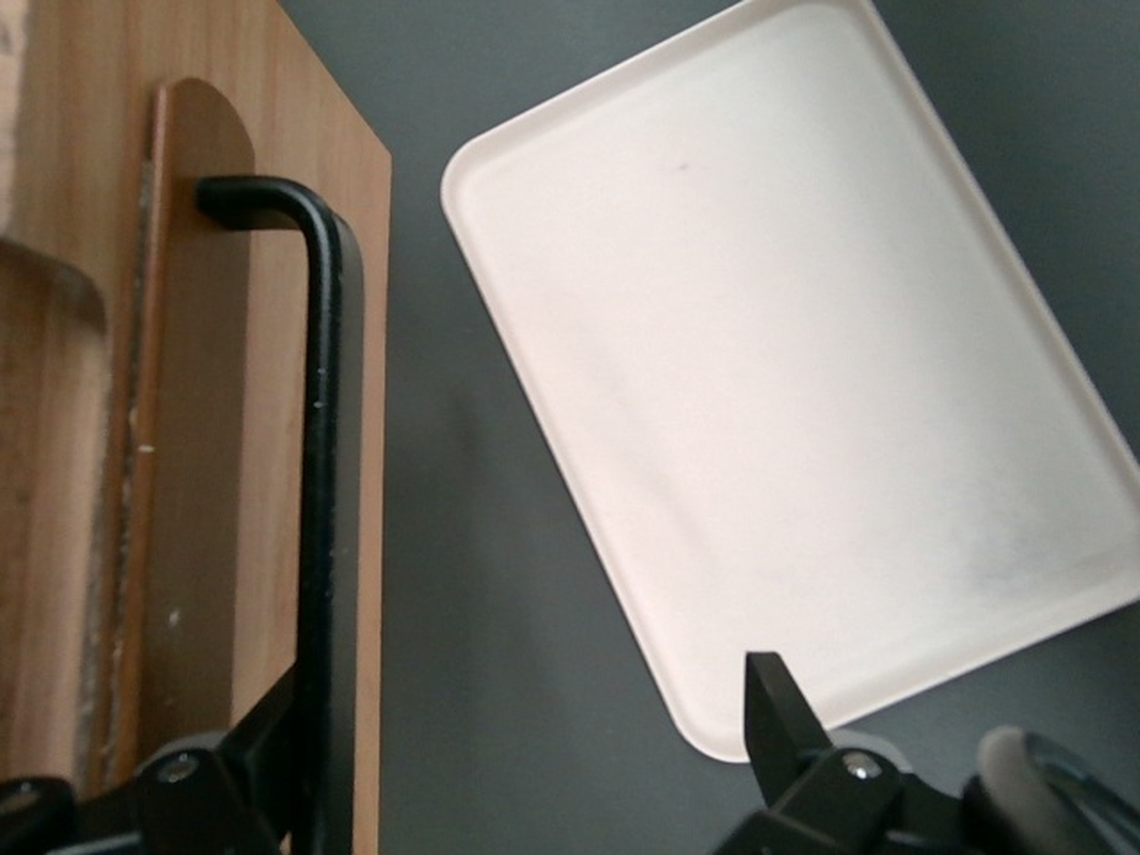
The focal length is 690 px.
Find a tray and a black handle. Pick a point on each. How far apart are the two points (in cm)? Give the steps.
Tray: pixel (841, 453), depth ~ 37.6 cm
Black handle: pixel (243, 203), depth ~ 14.5 cm
Gap in the image plane ~ 22.4 cm
Depth gap = 37.6 - 14.5 = 23.1 cm
Total distance = sqrt(gap in the image plane**2 + depth gap**2) = sqrt(22.4**2 + 23.1**2) = 32.2 cm
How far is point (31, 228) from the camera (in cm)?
11.0
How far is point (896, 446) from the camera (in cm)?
37.3
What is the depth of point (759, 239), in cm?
39.3
